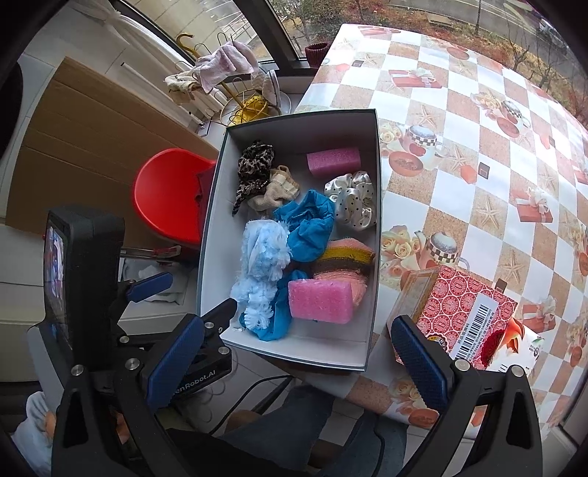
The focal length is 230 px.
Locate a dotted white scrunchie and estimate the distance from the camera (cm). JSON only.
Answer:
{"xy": [352, 199], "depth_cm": 24.8}

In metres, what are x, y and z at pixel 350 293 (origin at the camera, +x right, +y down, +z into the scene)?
(0.055, 0.043, 0.222)

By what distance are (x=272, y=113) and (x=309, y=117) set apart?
0.948m

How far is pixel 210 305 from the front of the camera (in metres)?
0.279

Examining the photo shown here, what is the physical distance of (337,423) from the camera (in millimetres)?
754

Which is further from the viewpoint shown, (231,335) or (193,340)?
(231,335)

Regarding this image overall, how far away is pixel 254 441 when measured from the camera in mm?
244

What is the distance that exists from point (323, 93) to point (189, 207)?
0.543m

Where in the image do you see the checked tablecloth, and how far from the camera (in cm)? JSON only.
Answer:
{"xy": [478, 146], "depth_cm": 24.7}

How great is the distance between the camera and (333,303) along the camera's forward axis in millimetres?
224

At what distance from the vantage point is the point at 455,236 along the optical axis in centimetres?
25.6

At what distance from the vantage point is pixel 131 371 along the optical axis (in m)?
0.062

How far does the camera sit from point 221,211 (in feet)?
0.959

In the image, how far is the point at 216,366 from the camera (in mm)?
127

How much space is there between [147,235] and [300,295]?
0.937 metres

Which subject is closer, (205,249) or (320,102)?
(205,249)

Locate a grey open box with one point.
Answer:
(375, 176)

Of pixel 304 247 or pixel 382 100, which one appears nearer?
pixel 304 247

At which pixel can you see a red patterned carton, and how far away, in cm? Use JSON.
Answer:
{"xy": [463, 311], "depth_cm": 12.3}

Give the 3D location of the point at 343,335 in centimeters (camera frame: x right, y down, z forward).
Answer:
(6.4, 11.4, 28.8)

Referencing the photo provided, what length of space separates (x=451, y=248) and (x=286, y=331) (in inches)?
9.86
